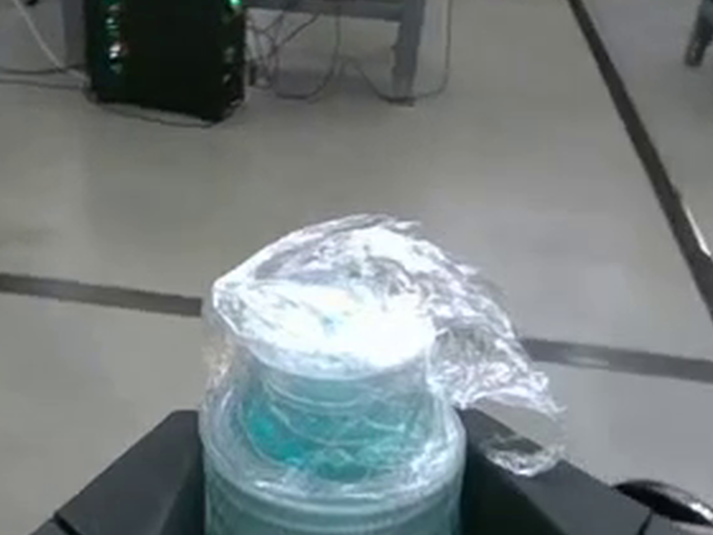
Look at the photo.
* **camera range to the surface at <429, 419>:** 9.1cm
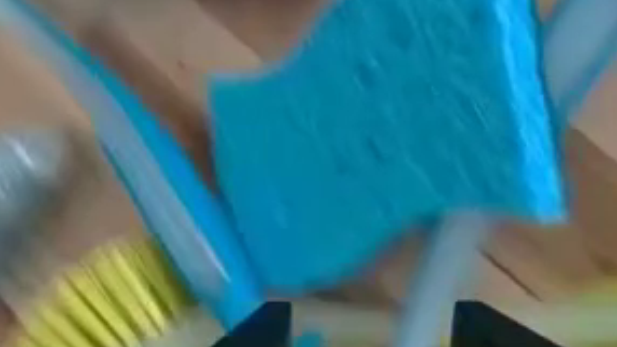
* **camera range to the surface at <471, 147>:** 16.6cm
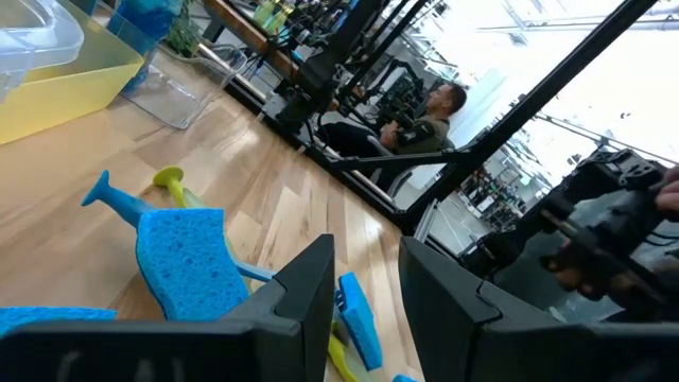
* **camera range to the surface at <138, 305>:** 22.6cm
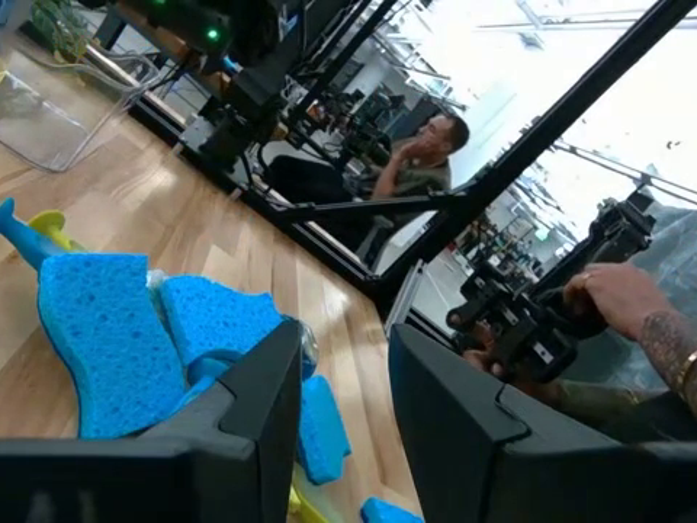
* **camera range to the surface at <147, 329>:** 27.4cm
